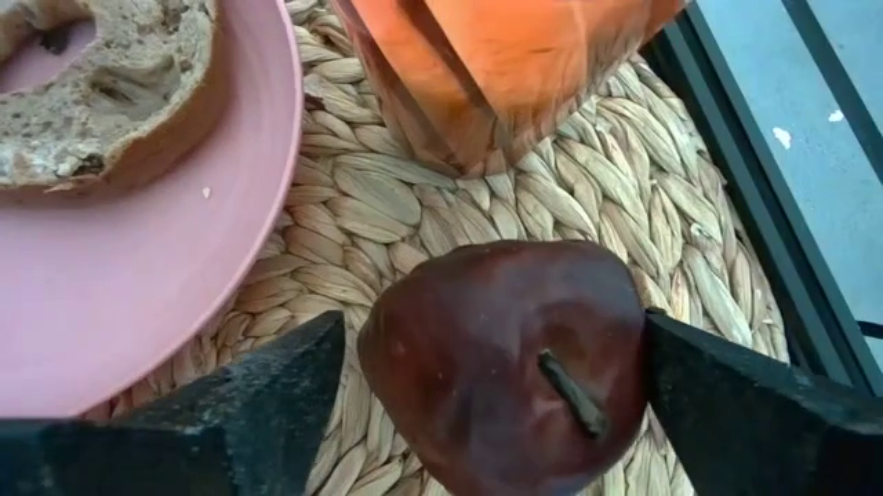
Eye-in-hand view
Prompt: If the bagel at x=100, y=128 tows the fruit at x=501, y=343 behind it, which way is the pair heading in the image, right or left?
Response: left

Prompt: Would moving the gripper leftward in the image take it from the fruit at x=501, y=343 toward the bagel at x=100, y=128?
Response: yes

Prompt: With focus locked on the bagel at x=100, y=128, does the fruit at x=501, y=343 sit in front of the focus or behind the focus?
Response: in front of the focus

